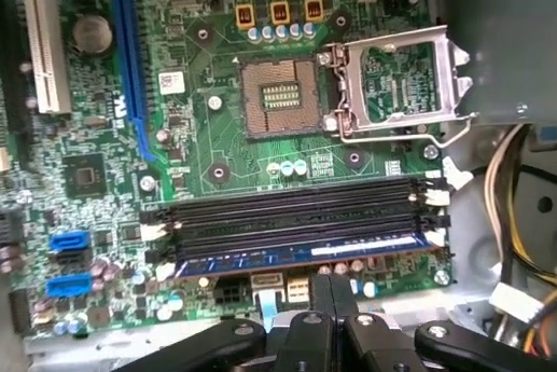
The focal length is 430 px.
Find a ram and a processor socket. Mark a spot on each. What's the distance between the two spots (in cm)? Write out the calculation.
Ram: at (309, 247), depth ≈ 22.5 cm
Processor socket: at (278, 97), depth ≈ 23.0 cm
Gap in the image plane ≈ 8.2 cm
Depth gap = 23.0 − 22.5 = 0.5 cm
Total distance = √(gap in the image plane² + depth gap²) = √(8.2² + 0.5²) = 8.2 cm
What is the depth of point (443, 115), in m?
0.212
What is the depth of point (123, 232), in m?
0.231
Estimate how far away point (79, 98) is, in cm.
22.6
